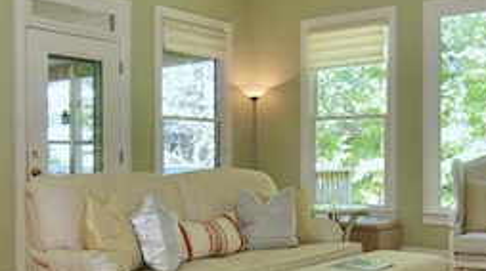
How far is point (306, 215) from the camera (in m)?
4.457
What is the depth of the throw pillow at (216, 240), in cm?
392.4
